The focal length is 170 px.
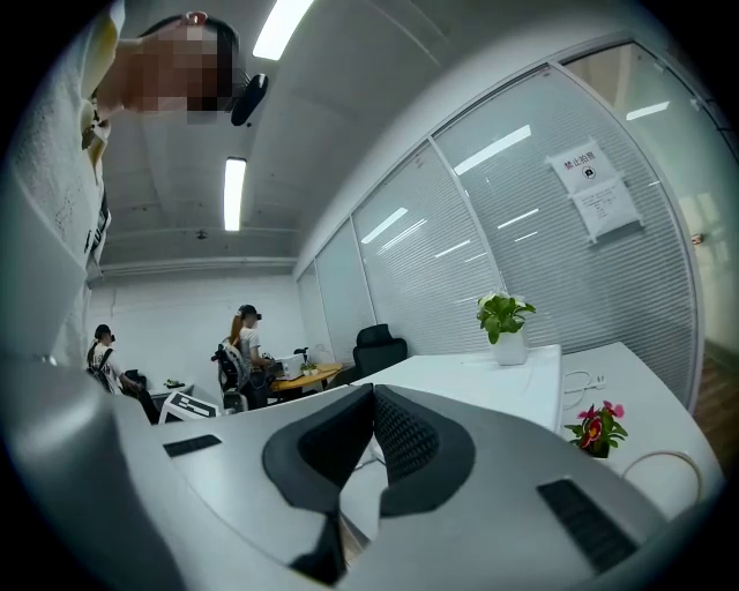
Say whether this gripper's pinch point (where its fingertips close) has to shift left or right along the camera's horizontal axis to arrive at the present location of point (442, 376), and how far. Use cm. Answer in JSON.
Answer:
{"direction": "right", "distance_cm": 16.5}

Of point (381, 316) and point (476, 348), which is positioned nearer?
point (476, 348)

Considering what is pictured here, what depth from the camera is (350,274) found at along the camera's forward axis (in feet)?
6.516

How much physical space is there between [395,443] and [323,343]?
2854mm

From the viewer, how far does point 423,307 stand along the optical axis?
1.287m

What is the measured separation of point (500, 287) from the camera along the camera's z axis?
2.792ft

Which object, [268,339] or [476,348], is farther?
[268,339]

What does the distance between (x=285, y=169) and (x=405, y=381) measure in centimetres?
322.7

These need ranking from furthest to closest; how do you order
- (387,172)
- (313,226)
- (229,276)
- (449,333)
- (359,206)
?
1. (229,276)
2. (313,226)
3. (359,206)
4. (387,172)
5. (449,333)

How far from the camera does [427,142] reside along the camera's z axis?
42.47 inches

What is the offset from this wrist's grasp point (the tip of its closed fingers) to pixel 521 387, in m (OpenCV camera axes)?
(0.232, 0.083, 0.088)

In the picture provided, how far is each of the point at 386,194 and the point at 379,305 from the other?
3.453 ft

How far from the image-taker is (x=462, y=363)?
39.6cm

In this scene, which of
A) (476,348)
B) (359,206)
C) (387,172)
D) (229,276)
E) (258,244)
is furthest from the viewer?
(258,244)

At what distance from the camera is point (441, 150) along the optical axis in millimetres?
1009

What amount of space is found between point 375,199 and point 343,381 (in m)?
1.775

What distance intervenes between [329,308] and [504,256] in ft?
7.061

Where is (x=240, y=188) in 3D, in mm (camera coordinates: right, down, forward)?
(-1494, -1241, 1531)

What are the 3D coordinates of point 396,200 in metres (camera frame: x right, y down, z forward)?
(0.224, -0.841, 1.394)

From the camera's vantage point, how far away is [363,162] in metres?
1.668

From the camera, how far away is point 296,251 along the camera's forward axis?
3.424 m

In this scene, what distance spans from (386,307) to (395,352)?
42.1 cm

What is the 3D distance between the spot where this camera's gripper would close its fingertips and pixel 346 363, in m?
2.292

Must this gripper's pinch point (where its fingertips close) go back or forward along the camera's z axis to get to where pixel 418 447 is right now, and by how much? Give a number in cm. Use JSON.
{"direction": "back", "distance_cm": 4.4}

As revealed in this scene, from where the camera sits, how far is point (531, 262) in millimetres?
714

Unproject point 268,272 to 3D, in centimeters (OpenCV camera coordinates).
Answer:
(-221.6, -51.3, 343.2)

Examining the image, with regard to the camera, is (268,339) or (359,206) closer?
(359,206)
